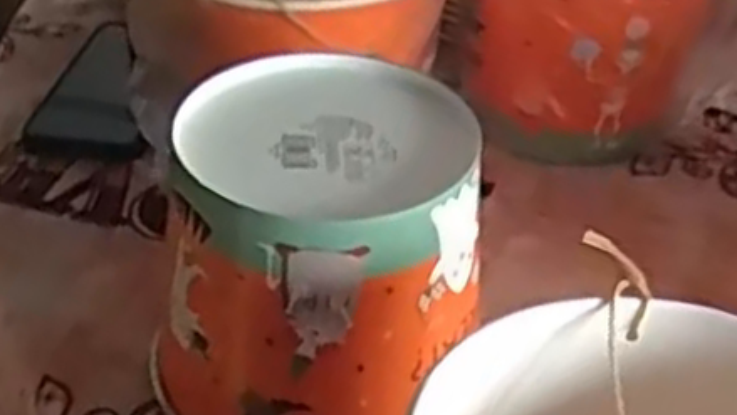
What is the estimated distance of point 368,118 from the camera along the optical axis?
1.673ft

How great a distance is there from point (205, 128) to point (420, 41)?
20.1 centimetres

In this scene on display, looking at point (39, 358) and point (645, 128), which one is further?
point (645, 128)

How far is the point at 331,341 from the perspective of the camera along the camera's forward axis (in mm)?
473

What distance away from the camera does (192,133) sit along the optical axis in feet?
1.586

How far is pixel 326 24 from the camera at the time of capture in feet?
1.979

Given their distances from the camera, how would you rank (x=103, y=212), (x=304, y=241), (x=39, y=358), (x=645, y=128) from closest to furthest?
(x=304, y=241)
(x=39, y=358)
(x=103, y=212)
(x=645, y=128)

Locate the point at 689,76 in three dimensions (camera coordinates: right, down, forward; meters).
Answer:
(0.189, -0.077, 0.693)

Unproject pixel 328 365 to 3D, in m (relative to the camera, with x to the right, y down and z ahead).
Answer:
(-0.017, 0.066, 0.479)

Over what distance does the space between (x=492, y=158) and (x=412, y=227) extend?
26.8cm

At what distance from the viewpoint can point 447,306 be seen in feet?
1.602

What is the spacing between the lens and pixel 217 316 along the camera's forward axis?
0.486 meters

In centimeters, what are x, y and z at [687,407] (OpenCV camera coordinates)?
(10.9, 6.8, 39.5)

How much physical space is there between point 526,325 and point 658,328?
0.049 metres

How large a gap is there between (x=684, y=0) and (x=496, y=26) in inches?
4.22

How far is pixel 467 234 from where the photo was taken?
48.7 centimetres

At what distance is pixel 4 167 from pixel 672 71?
401mm

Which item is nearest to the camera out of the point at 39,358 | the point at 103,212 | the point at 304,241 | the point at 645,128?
the point at 304,241

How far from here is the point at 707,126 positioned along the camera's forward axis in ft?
2.493

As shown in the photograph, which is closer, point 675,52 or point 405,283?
point 405,283

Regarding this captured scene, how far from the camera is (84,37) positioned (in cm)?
82.6

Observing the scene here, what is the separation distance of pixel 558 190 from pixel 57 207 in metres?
0.299
